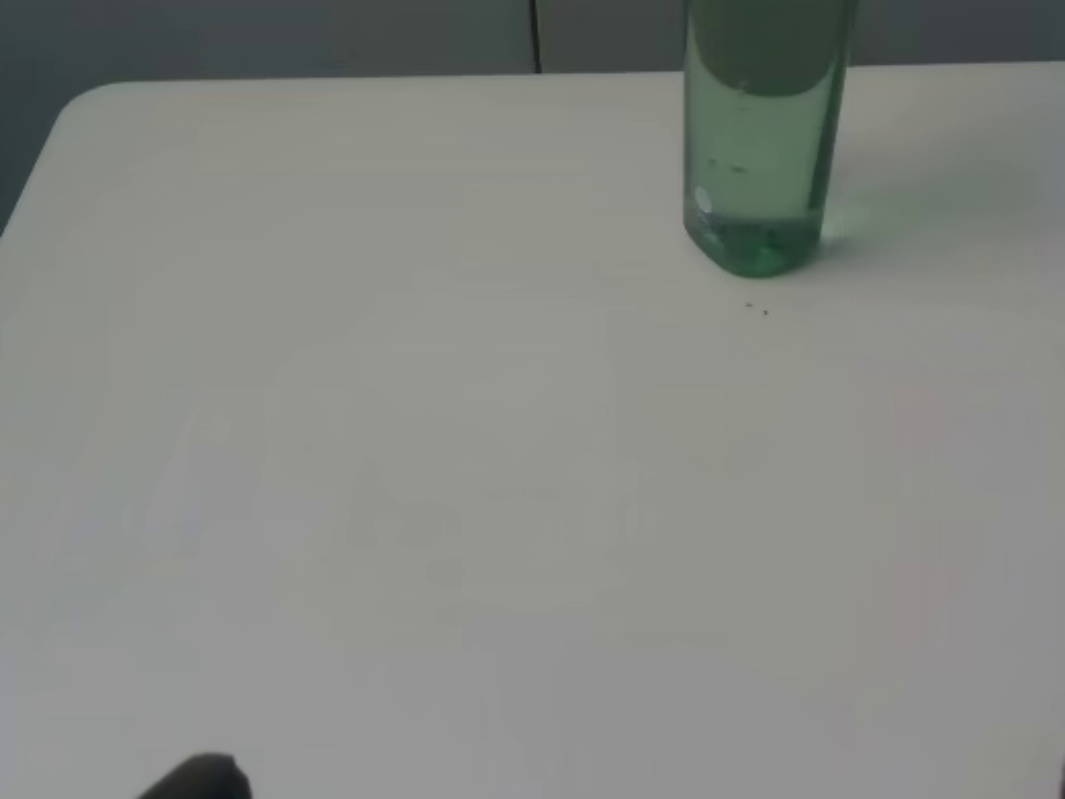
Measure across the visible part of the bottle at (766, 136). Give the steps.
Actual size ≈ 6.3 cm
Opposite edges: (683, 136), (835, 136)
Size in the image = 835 - 683 = 152 px
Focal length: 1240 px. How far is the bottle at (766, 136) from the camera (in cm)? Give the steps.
Distance = focal length · actual size / size in the image = 1240 · 6.3 / 152 = 51.4 cm
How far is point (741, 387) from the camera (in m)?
0.52
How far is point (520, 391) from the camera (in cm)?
52.3
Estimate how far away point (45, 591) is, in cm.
46.0
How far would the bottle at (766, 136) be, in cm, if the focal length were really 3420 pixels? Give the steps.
Distance = focal length · actual size / size in the image = 3420 · 6.3 / 152 = 141.8 cm
